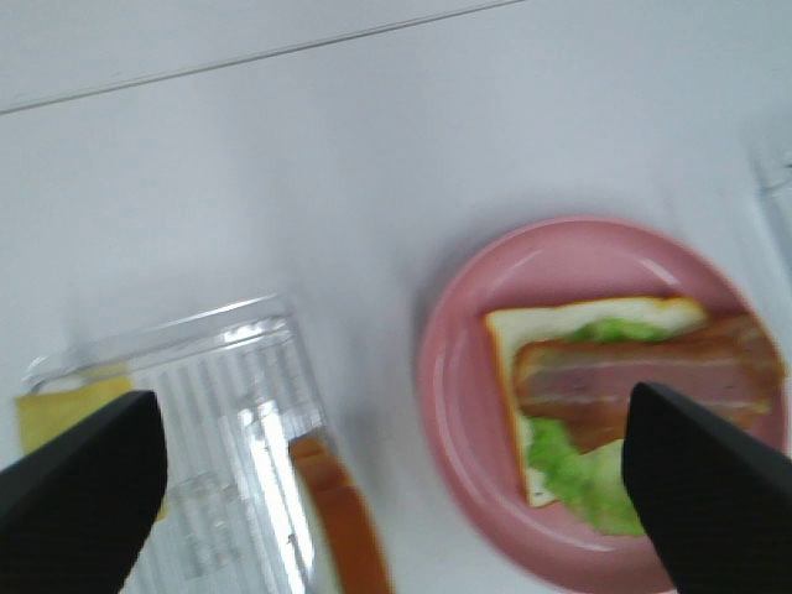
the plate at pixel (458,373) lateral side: Right.
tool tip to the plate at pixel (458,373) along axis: 21 cm.
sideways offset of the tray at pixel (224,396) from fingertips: Left 9 cm.
